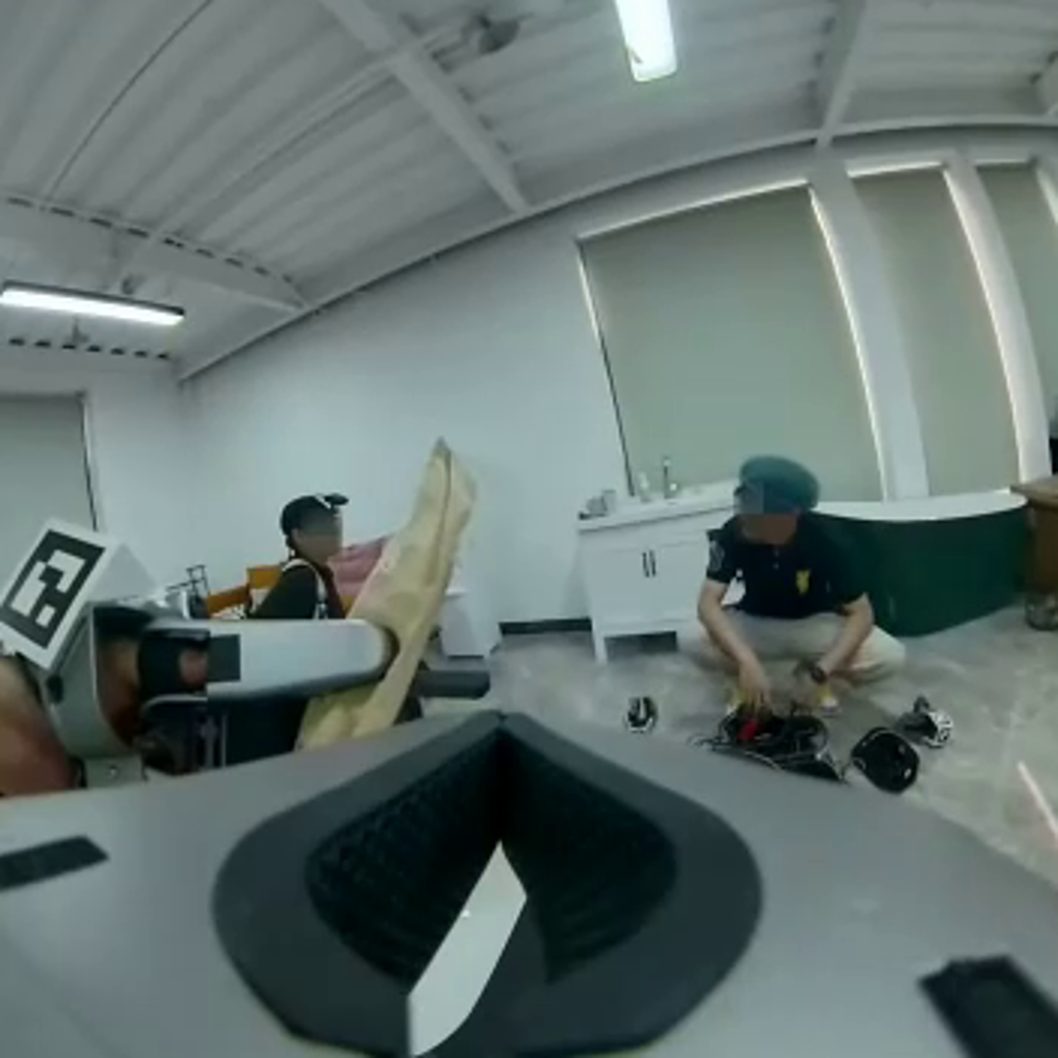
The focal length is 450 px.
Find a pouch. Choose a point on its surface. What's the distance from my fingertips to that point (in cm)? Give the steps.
Where the fingertips would meet: pixel (468, 700), depth ≈ 10.7 cm
Pouch: pixel (410, 560), depth ≈ 19.7 cm
Ahead = object depth - fingertip depth = 19.7 - 10.7 = 9.0 cm
Right of the fingertips ≈ -3.1 cm
Down from the fingertips ≈ -2.1 cm
Straight-line distance = √(ahead² + right² + down²) = √(9.0² + (-3.1)² + (-2.1)²) = 9.7 cm
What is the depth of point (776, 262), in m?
2.420
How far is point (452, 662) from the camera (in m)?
2.798
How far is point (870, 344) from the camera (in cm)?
216.6
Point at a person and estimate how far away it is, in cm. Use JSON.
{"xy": [779, 584], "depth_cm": 137.1}
